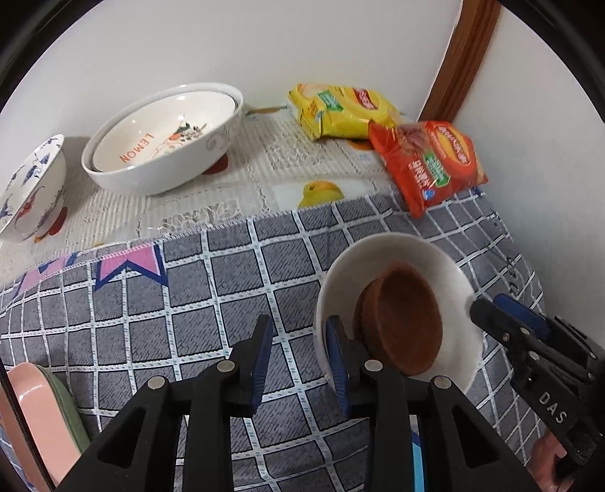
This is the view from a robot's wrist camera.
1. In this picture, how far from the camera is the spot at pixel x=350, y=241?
0.206 meters
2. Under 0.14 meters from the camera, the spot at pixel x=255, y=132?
no
